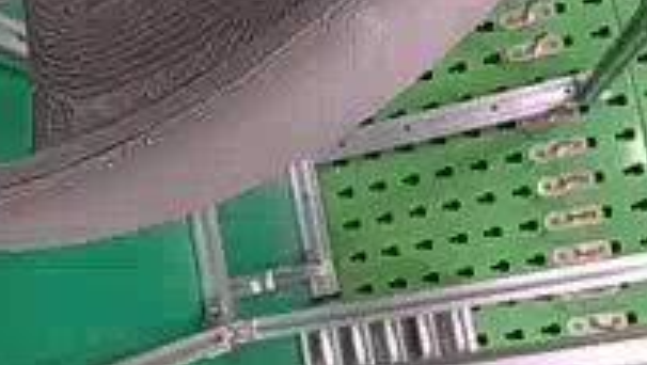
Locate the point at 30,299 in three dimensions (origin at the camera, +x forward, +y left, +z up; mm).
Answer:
(381, 168, -67)

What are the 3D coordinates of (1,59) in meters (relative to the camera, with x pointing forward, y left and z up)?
(0.393, 0.190, 0.073)

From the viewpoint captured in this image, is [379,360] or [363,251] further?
[363,251]

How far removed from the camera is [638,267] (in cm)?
57.3

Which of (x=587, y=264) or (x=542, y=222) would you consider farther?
(x=542, y=222)

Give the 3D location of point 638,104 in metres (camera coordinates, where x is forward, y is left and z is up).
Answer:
(1.008, -0.435, 0.108)

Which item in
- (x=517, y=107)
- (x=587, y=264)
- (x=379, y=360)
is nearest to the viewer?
(x=587, y=264)

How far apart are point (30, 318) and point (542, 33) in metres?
0.872

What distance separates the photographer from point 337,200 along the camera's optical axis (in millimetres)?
1083

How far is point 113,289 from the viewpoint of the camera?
477 millimetres

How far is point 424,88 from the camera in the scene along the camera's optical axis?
107.0cm

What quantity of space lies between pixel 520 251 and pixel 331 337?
1.018 feet

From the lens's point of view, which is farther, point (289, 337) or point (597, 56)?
point (597, 56)

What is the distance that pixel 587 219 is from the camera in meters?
1.009

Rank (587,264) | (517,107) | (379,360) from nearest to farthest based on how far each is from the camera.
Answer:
(587,264) < (379,360) < (517,107)

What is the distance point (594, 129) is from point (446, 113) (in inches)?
8.06

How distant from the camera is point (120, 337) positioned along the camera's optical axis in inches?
18.58

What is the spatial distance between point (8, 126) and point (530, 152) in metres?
0.797

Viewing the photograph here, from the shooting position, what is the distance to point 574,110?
3.304ft

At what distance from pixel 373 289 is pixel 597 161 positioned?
1.204ft

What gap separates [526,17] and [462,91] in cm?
13.8

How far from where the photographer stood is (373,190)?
1.073m

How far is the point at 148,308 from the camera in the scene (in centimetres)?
52.6
